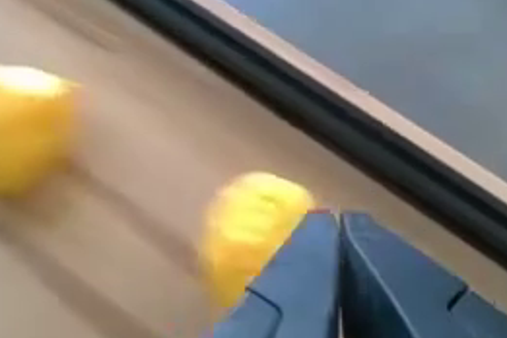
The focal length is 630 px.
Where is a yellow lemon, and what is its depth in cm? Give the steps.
Location: (257, 212)
Edges: (206, 275), (282, 179)
Size in the image = √((282 − 206)² + (275 − 179)²) = 122 px
Physical size ≈ 5.2 cm
Distance = focal length × physical size ÷ size in the image = 630 × 5.2 ÷ 122 = 26.9 cm
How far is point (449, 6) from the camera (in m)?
1.635
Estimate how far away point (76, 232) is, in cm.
29.6
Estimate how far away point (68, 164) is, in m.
0.316
